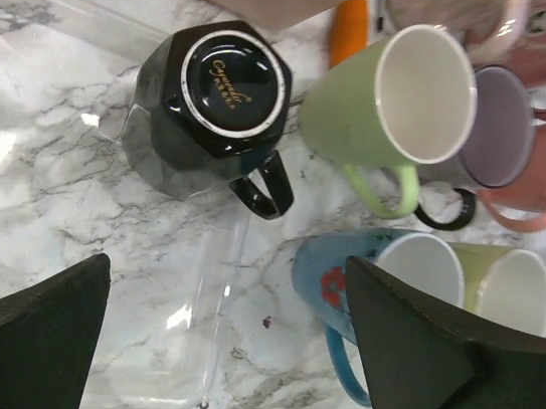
Prompt: Left/right offset of the blue mug with respect to the end effector?
Response: 11.7 cm right

Prompt: gripper has to go left to reach the blue handle? Write 1 for yes and 0 for no.
Response: 0

Prompt: What's the forward offset of the blue handle from the fingertips along the tool axis?
Response: 1.2 cm

